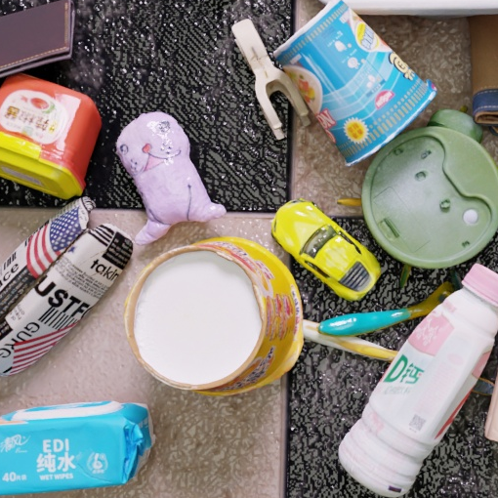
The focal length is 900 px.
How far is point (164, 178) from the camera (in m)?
0.743
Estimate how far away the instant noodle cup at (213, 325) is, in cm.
71.7
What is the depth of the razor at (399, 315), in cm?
76.2
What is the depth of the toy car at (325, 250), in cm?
76.3
